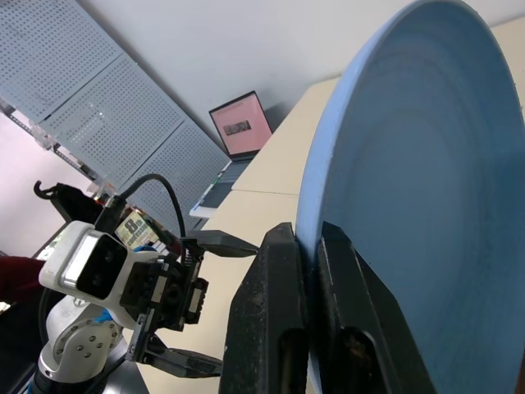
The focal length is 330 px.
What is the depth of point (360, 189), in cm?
12.7
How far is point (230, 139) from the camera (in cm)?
115.5
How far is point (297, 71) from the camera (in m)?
0.866
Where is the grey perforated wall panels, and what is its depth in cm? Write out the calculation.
Position in the image: (90, 99)
Edge pixels: (68, 149), (136, 63)
Size in pixels = sqrt((136 - 68)**2 + (149 - 63)**2) = 110 px
Real size ~ 39.9 cm
Distance from the camera = focal length * real size / size in pixels = 330 * 39.9 / 110 = 119.7 cm
